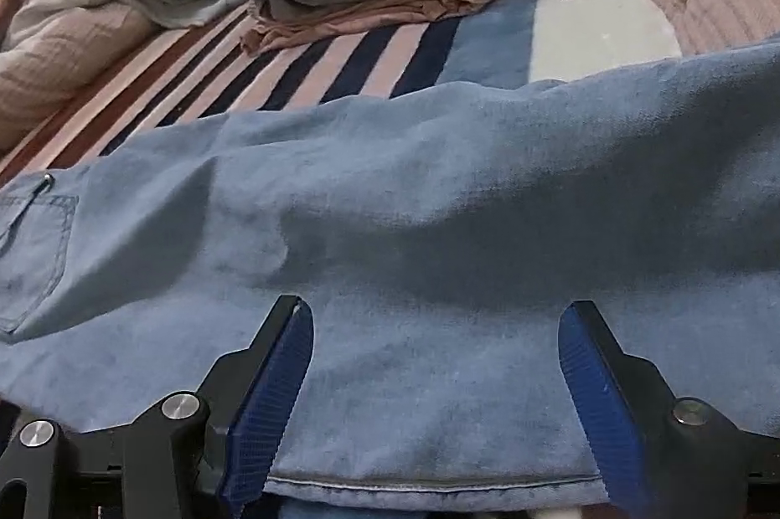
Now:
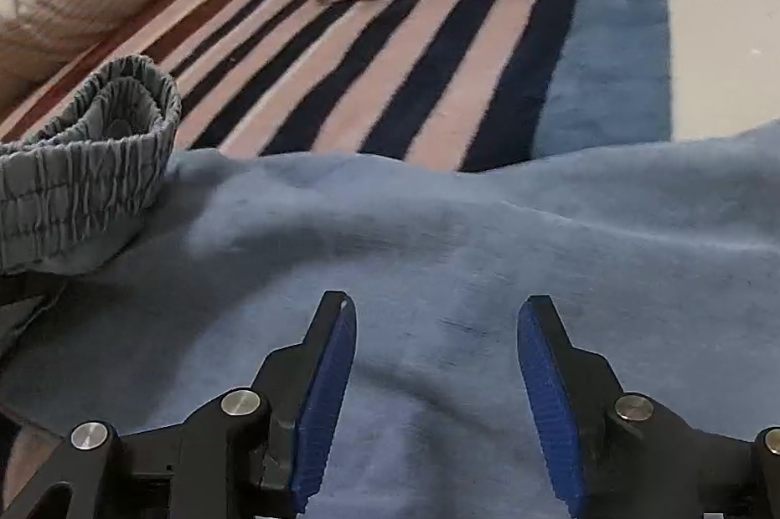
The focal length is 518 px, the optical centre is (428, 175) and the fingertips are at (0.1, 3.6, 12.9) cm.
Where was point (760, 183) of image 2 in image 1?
[595, 128]
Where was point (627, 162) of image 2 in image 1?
[485, 127]
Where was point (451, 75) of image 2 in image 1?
[355, 96]
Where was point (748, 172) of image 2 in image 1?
[584, 119]
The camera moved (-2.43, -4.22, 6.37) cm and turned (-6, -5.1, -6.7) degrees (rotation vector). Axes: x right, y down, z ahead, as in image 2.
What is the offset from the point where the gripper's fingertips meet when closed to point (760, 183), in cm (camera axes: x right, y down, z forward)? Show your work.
Match in image 1: (595, 128)
Lens distortion: too large to triangulate
Depth ≈ 14.6 cm
Right of the camera ≈ 11.0 cm
Down from the camera ≈ 0.3 cm
From the fingertips = (right, down, depth) - fingertips = (11.0, 0.3, 14.6) - (0.1, 3.6, 12.9) = (10.9, -3.3, 1.7) cm
Between the fingers? no
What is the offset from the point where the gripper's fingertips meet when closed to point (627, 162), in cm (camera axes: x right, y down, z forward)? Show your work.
Match in image 1: (485, 127)
Lens distortion: too large to triangulate
Depth ≈ 16.9 cm
Right of the camera ≈ 6.8 cm
Down from the camera ≈ -0.4 cm
From the fingertips = (right, down, depth) - fingertips = (6.8, -0.4, 16.9) - (0.1, 3.6, 12.9) = (6.7, -4.0, 4.0) cm
Between the fingers? no
